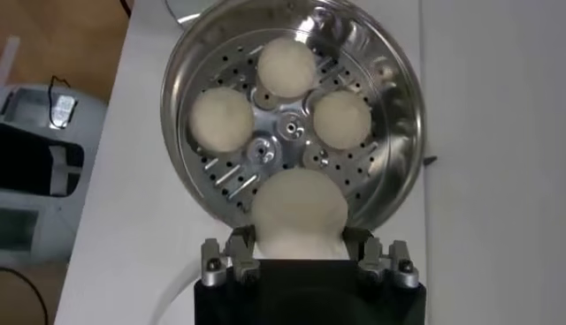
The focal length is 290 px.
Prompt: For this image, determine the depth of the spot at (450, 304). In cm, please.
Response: 54.4 centimeters

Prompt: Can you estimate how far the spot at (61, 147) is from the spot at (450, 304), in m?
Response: 1.155 meters

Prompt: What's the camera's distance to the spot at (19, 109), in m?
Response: 0.998 meters

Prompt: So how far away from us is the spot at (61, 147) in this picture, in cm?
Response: 93.5 centimeters

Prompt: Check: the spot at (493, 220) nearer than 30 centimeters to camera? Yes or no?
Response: No

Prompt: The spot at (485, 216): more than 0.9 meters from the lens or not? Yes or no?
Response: No

